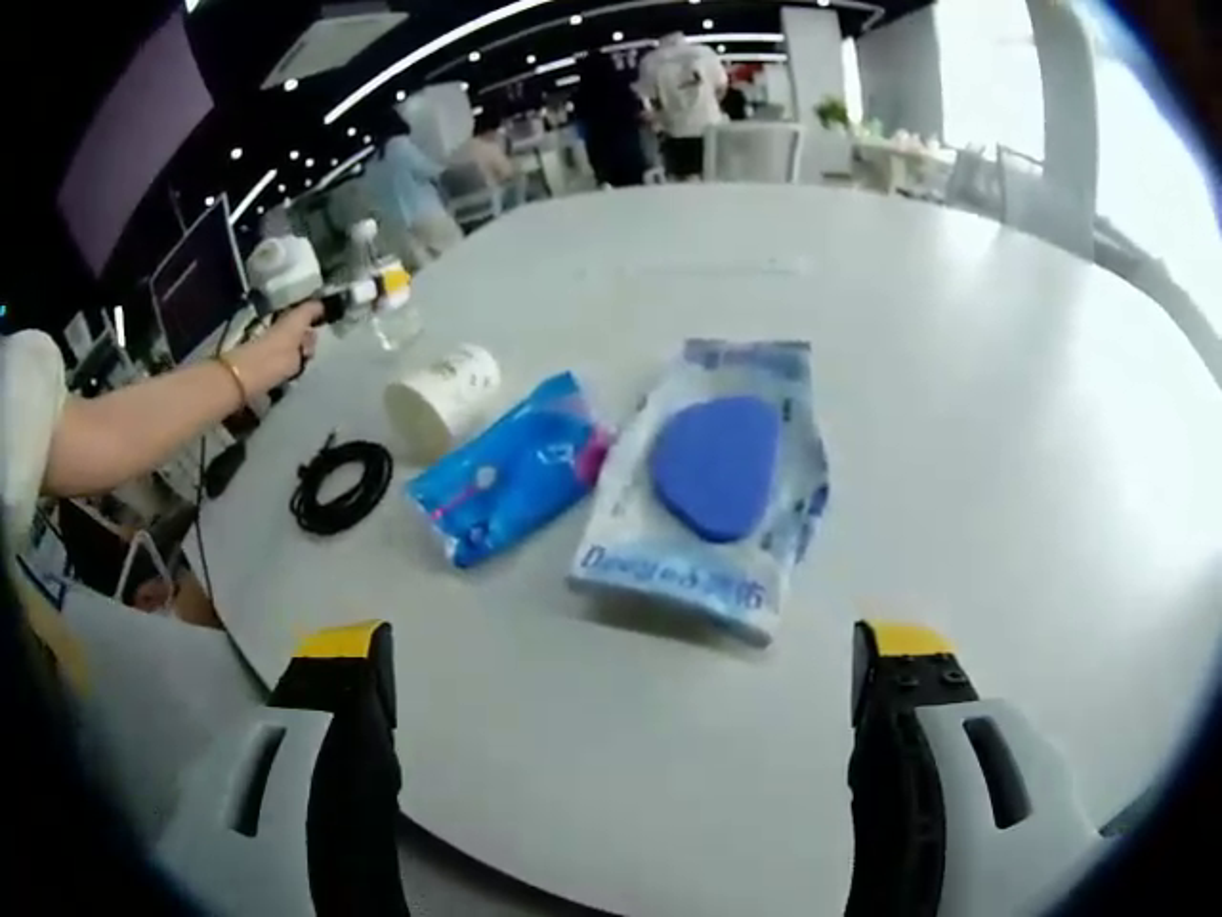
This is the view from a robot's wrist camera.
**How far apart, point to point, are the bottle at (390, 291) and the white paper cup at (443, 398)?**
Somewhere around 21.6 cm.

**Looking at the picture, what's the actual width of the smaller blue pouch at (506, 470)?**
That'd be about 6.9 cm.

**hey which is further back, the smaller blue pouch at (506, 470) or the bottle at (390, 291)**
The bottle is farther.

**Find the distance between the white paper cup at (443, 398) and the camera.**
Roughly 27.3 cm.

